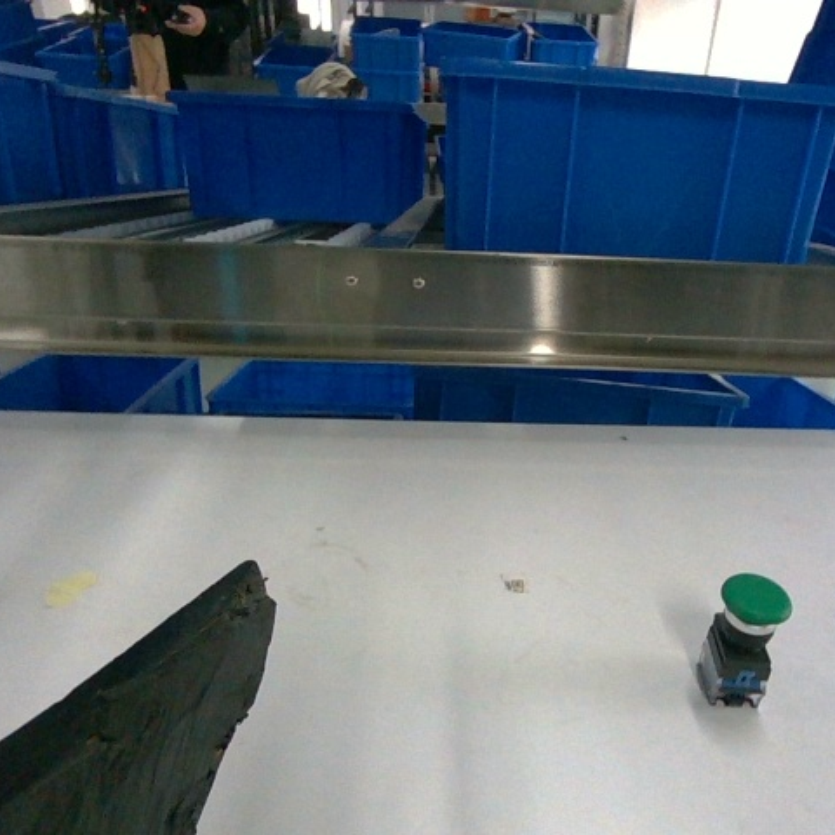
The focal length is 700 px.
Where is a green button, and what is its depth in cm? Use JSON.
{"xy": [755, 599], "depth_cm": 37.9}
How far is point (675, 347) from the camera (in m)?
0.609
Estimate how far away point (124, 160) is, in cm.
109.4
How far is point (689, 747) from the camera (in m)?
0.384
